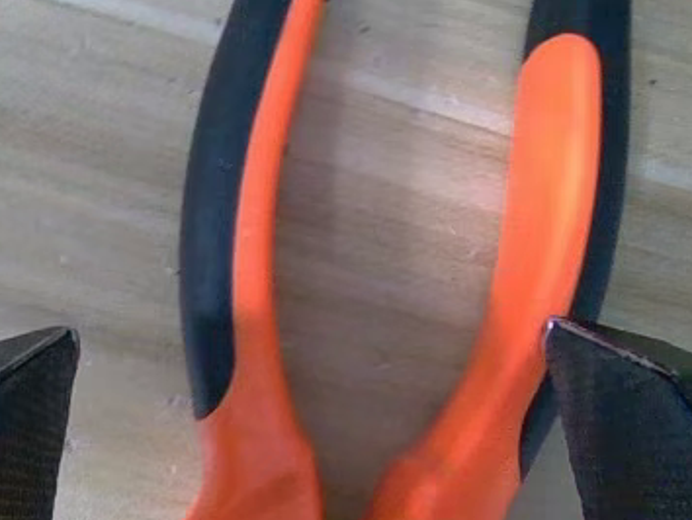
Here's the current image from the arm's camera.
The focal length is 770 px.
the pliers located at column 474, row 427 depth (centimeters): 10.7
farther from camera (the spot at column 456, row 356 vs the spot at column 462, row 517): spot at column 456, row 356
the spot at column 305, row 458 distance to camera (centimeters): 10.1
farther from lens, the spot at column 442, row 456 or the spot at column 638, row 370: spot at column 442, row 456
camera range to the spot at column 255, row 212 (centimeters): 10.5
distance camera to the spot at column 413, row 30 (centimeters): 13.4
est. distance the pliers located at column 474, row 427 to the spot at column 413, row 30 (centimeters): 6.8
